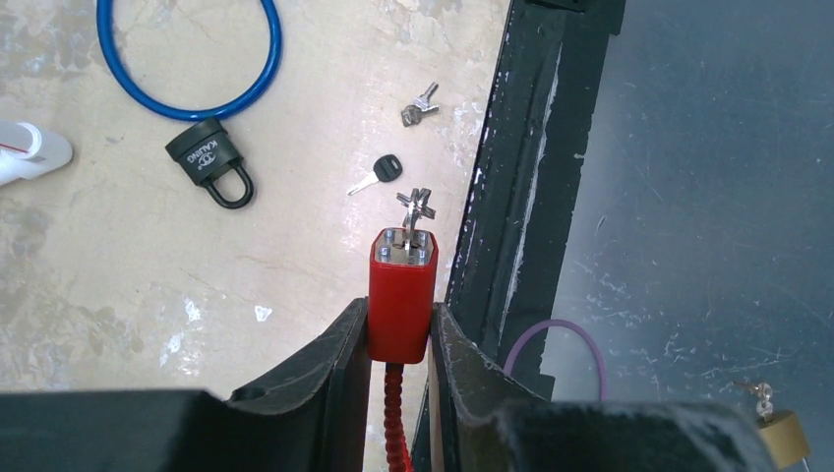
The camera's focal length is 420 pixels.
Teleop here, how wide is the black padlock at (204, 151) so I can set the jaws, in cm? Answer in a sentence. The width across the black padlock at (204, 151) works out to 5.1 cm.
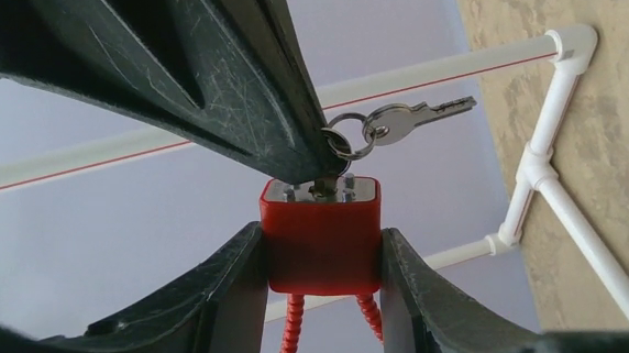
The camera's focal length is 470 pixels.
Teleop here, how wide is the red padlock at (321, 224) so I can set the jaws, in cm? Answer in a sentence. The width across the red padlock at (321, 224) works out to 3.1 cm.
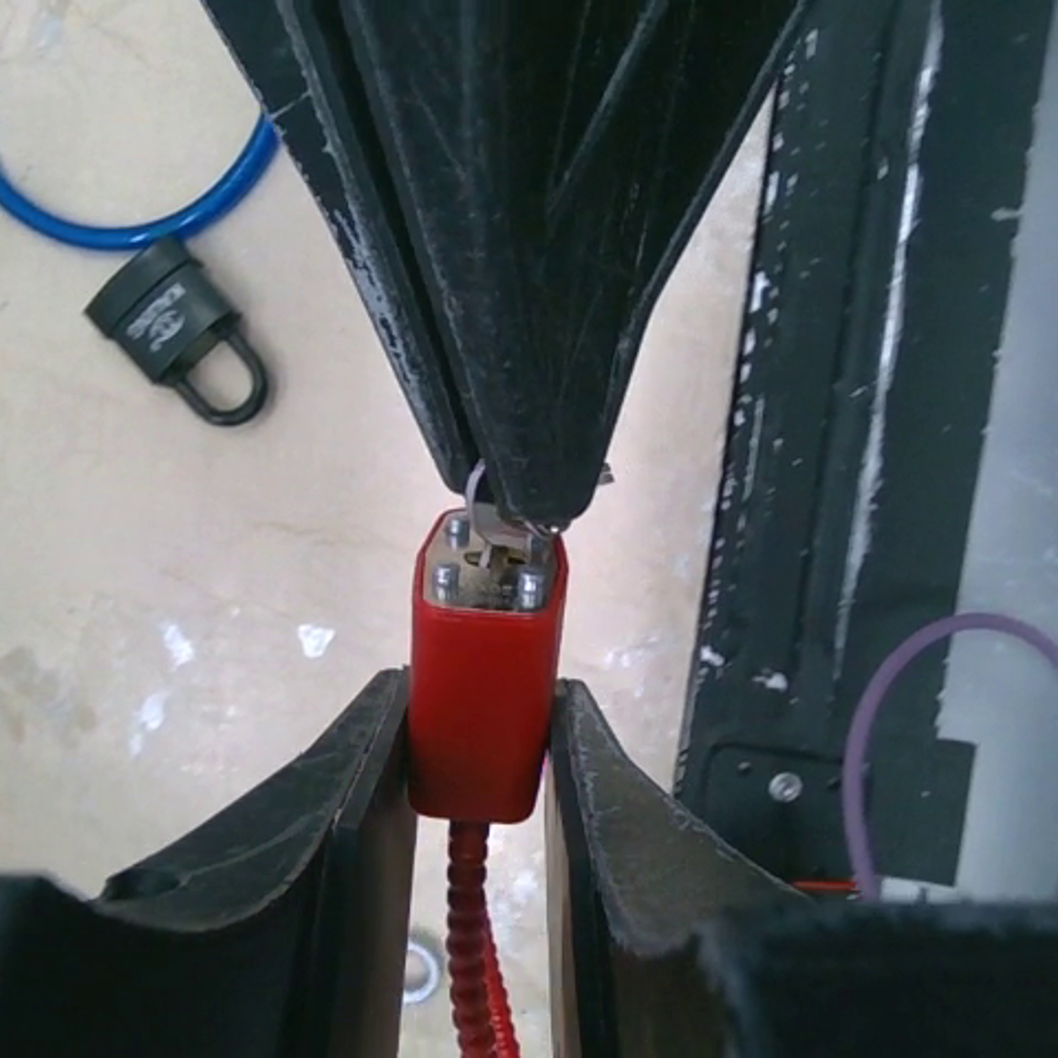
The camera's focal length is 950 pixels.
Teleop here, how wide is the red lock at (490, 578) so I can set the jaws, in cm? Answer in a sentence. The width across the red lock at (490, 578) works out to 1.8 cm.
